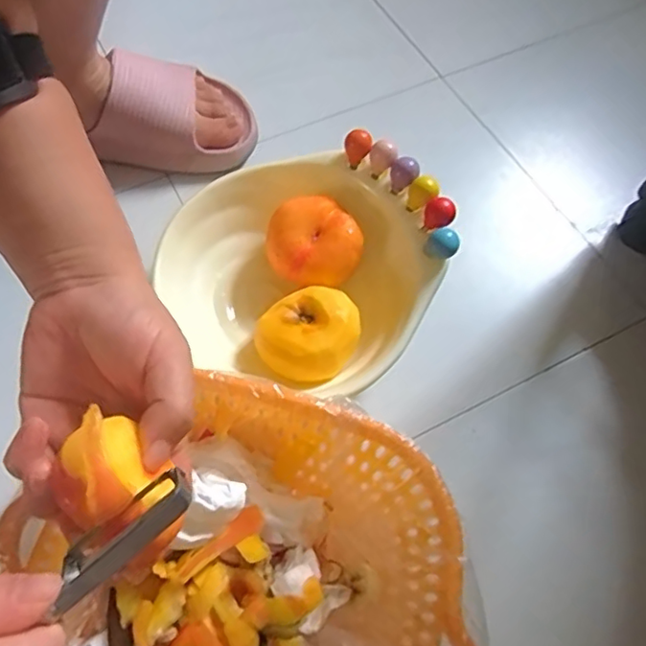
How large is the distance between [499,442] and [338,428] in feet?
0.502

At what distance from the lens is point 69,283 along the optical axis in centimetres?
26.8

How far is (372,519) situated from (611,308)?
28.0 centimetres

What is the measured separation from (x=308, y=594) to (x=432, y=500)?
88 mm

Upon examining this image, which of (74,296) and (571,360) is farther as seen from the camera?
(571,360)

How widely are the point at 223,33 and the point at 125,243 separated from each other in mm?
497

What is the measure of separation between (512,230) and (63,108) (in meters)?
0.416

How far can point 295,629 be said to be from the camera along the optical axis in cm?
34.3

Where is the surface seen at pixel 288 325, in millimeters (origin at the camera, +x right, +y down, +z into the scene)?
(-24, 1, 397)

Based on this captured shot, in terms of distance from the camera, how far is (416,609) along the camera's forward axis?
1.112 feet

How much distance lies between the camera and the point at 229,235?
0.457 meters

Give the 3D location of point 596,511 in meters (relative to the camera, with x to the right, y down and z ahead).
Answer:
(0.189, 0.130, 0.445)

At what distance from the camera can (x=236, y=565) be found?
0.355 metres

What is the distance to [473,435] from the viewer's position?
453mm

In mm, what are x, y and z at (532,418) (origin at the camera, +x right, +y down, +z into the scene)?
(152, 69, 460)

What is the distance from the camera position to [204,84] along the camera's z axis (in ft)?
1.731

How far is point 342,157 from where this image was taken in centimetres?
44.6

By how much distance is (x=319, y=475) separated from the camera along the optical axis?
1.295 ft

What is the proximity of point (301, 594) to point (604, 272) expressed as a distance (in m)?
0.370

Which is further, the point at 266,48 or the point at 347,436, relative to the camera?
the point at 266,48

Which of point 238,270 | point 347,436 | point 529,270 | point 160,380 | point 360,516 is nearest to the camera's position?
point 160,380

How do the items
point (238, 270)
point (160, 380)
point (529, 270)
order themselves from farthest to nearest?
point (529, 270) → point (238, 270) → point (160, 380)

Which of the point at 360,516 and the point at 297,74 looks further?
the point at 297,74
